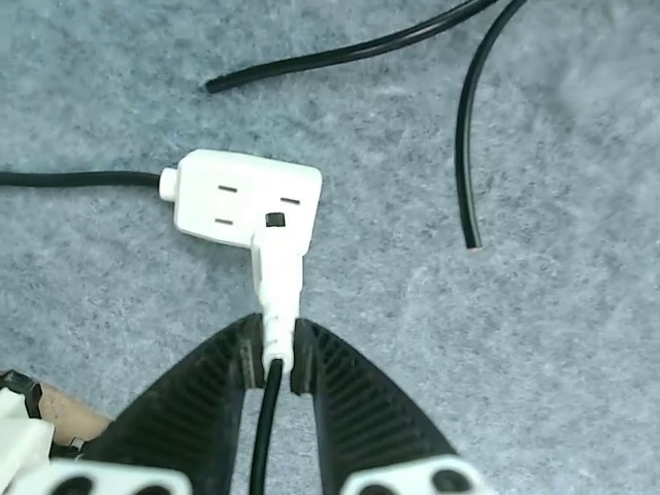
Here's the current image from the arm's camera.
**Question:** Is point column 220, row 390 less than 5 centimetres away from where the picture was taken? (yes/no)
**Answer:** no

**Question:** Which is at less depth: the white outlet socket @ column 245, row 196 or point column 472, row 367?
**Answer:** the white outlet socket @ column 245, row 196

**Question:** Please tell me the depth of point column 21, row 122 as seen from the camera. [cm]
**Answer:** roughly 19.0 centimetres

